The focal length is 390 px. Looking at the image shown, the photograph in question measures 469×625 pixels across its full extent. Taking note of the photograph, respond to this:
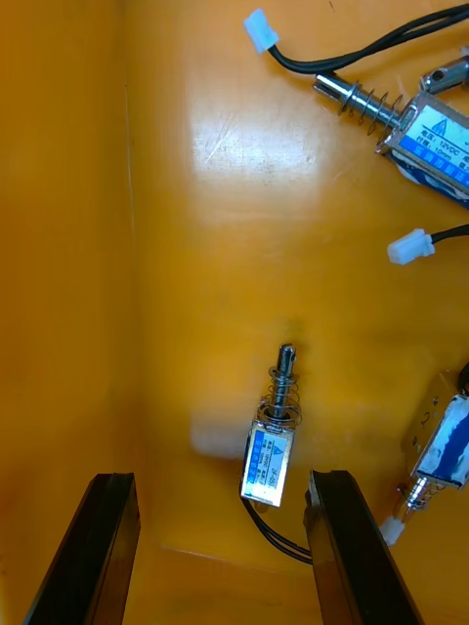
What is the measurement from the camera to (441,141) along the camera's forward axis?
0.282ft

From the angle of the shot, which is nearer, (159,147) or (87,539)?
(87,539)

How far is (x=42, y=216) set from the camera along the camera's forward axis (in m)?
0.09

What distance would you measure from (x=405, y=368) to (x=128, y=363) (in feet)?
0.29

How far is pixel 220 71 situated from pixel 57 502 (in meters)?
0.13

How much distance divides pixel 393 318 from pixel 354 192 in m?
0.04

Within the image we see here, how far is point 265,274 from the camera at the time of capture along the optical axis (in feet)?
0.39

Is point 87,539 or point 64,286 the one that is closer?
point 87,539

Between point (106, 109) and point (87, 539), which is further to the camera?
point (106, 109)

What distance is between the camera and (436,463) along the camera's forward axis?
4.30 inches

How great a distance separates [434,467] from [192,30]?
14.3cm

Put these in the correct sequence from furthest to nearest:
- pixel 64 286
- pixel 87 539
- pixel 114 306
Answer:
pixel 114 306, pixel 64 286, pixel 87 539

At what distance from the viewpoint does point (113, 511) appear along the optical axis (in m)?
0.09

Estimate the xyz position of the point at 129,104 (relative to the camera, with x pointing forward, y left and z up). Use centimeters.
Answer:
(11.7, 2.9, 6.1)

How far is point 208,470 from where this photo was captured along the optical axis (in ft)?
0.47

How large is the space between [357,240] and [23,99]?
0.09 meters

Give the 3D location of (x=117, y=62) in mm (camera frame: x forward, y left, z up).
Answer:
(112, 32, 71)

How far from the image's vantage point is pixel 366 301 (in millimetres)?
115

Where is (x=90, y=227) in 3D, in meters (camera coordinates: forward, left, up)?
(0.108, 0.038, 0.021)

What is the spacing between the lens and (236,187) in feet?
0.38

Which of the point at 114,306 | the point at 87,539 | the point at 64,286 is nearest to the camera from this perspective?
the point at 87,539

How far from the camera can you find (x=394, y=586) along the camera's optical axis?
70 millimetres

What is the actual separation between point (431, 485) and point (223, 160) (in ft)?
0.38
